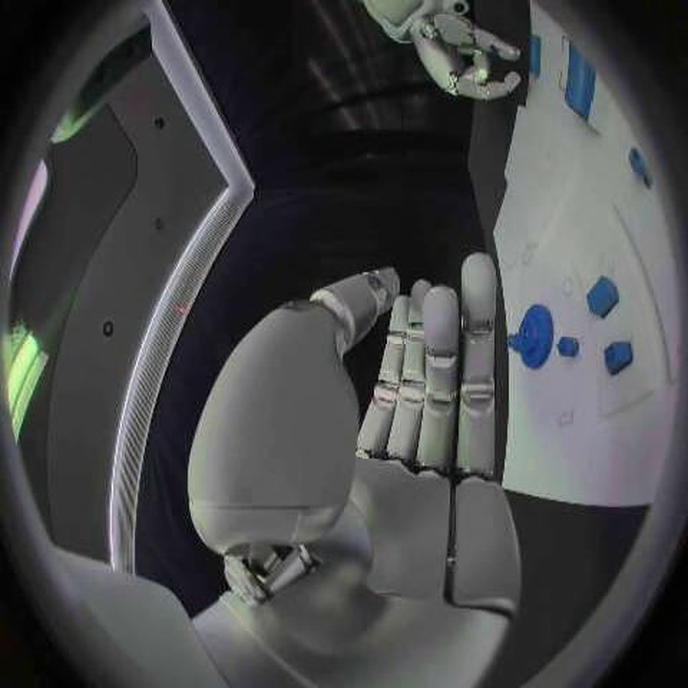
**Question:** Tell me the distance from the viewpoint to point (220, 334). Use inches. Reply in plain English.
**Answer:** The distance between the lens and point (220, 334) is 36.3 in.

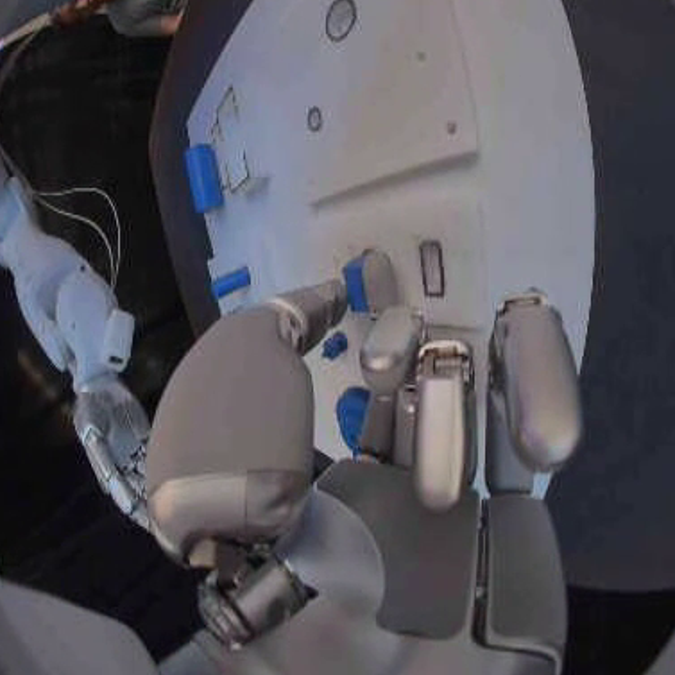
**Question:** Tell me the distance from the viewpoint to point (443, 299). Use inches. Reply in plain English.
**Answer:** The distance between the lens and point (443, 299) is 4.6 in.

